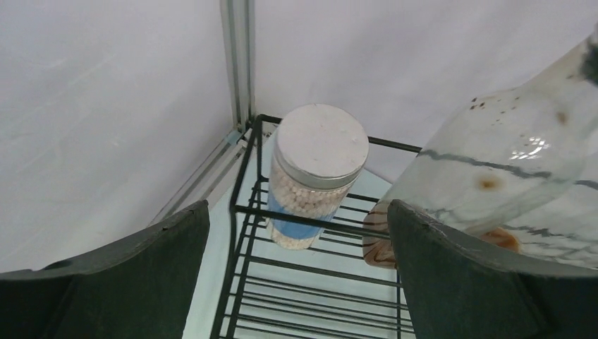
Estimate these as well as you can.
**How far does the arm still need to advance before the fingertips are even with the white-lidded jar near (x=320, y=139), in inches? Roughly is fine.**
Still 2 inches.

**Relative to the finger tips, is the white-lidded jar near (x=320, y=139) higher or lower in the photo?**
The white-lidded jar near (x=320, y=139) is higher in the photo.

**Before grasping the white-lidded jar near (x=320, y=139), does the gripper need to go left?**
no

